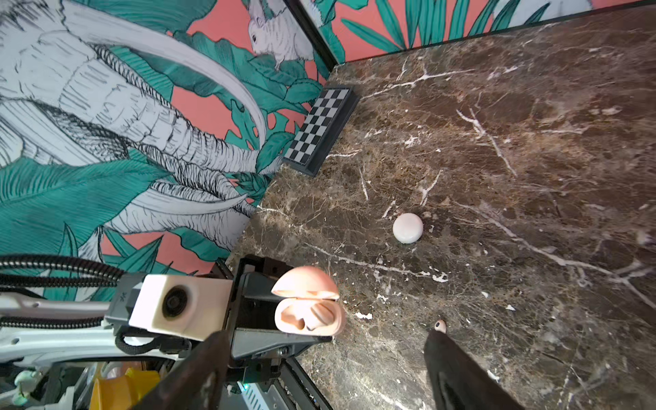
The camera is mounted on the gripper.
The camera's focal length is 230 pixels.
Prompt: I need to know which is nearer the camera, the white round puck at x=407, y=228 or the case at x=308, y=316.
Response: the case

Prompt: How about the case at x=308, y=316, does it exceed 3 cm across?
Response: yes

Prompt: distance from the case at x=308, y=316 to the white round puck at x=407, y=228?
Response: 28 cm

